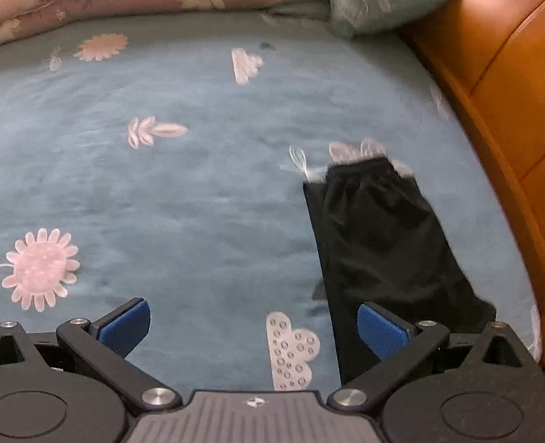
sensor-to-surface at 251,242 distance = 46.6 centimeters.
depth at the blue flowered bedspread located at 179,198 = 48.7 centimeters.
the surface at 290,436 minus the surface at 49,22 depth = -64.1 centimeters.
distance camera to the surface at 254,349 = 39.4 centimeters.
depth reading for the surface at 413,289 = 42.3 centimeters.
